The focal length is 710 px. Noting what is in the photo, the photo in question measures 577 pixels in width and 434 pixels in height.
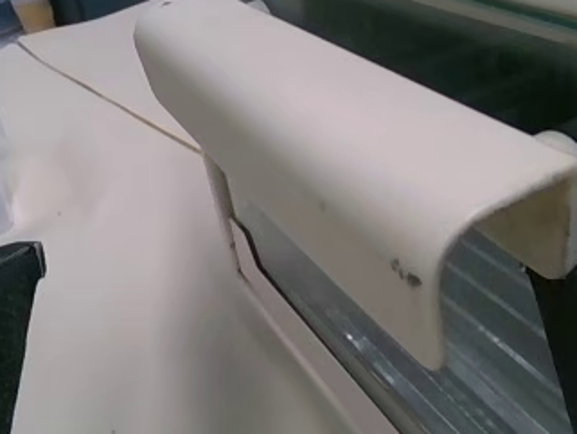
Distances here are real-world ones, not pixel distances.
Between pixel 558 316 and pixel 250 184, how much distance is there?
0.06 meters

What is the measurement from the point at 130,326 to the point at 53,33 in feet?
1.73

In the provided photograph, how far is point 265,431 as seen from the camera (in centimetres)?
25.8

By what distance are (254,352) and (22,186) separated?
247 mm

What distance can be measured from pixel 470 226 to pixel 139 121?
0.47m

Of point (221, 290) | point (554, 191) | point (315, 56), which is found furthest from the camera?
point (221, 290)

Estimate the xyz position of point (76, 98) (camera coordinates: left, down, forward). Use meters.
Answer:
(0.177, -0.099, 0.582)

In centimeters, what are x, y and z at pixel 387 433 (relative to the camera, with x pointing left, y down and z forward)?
(-2.9, 6.5, 21.5)

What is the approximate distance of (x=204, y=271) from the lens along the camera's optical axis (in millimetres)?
351

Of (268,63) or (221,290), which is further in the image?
(221,290)

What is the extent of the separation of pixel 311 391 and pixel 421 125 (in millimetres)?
194

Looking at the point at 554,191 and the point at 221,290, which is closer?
the point at 554,191

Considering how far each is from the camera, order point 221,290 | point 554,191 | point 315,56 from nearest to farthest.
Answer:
1. point 554,191
2. point 315,56
3. point 221,290

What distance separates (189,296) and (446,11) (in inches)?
9.23

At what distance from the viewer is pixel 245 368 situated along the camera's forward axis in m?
0.29

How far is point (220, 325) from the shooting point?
1.024 ft

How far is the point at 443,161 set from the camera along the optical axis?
0.08 m

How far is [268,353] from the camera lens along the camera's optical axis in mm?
291

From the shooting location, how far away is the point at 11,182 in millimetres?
470

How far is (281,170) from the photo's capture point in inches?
4.25

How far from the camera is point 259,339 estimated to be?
300mm

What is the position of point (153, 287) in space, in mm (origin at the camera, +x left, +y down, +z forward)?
(67, 34, 347)
